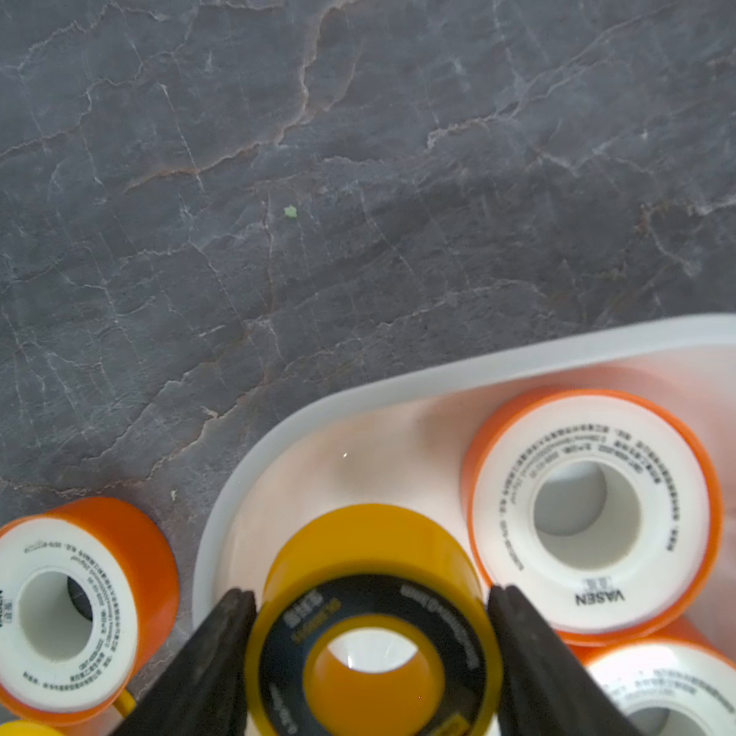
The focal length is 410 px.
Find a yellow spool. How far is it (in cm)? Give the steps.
Pixel: (371, 568)
Opposite edges: (256, 620), (487, 620)
Span in pixels = 487 - 256 = 231 px
Physical span ≈ 4.6 cm
Depth = focal length × physical span / span in pixels = 410 × 4.6 / 231 = 8.2 cm
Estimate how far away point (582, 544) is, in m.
0.136
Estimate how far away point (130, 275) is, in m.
0.167
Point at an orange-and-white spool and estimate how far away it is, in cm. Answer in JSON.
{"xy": [56, 660], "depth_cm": 15.1}
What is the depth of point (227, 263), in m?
0.162
